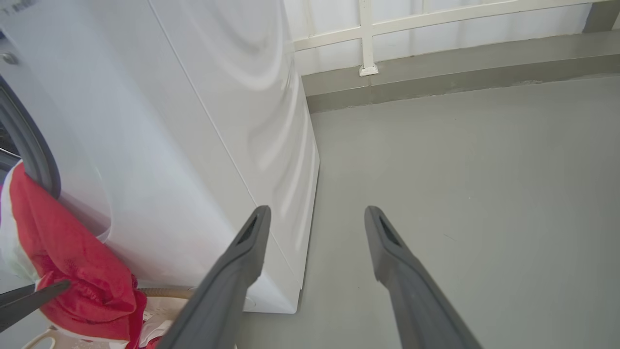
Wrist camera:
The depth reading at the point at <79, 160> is 8.5 inches.
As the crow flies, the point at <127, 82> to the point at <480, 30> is 48.9 inches.
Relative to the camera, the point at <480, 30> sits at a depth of 36.5 inches.
